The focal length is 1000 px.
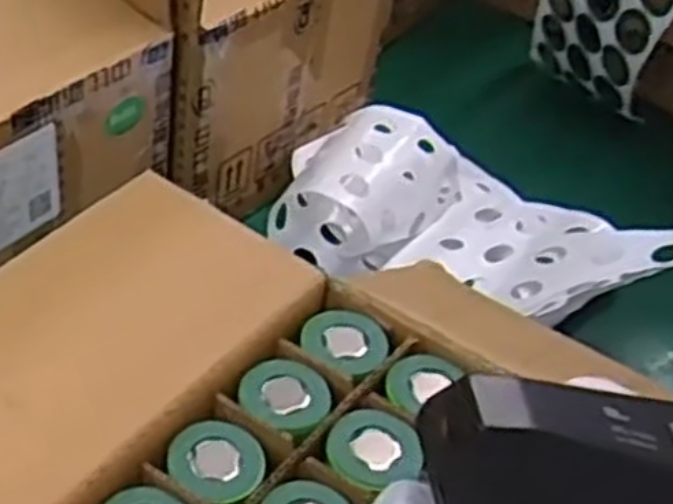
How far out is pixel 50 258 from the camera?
380mm

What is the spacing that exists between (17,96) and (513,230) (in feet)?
1.08

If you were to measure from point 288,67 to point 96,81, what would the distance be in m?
0.15

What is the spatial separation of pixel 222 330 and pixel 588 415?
0.534ft

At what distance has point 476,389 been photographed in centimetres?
22.9

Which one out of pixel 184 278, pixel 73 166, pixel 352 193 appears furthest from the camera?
pixel 352 193

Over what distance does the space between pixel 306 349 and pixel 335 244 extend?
269 millimetres

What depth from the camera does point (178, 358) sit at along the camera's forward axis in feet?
1.17

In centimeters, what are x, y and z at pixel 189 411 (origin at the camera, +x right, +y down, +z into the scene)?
(-5.1, 5.6, 34.4)

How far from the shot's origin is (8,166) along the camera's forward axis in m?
0.46

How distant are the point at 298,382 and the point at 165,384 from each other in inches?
1.97

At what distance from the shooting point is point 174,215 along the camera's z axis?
1.341 ft

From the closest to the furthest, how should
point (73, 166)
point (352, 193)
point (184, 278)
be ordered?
1. point (184, 278)
2. point (73, 166)
3. point (352, 193)

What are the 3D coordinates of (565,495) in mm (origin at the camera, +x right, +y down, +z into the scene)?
(50, 55, 235)

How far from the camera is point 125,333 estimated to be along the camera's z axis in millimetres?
362

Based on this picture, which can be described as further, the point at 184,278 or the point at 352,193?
the point at 352,193

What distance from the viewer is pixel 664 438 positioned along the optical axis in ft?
0.80

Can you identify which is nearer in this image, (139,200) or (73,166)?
(139,200)

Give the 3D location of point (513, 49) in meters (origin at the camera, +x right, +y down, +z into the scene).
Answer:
(0.138, -0.162, 0.832)

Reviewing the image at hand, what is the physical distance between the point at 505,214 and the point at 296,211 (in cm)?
13.8

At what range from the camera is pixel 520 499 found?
0.768 feet

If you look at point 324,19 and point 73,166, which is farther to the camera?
point 324,19

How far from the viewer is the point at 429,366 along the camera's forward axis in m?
0.38
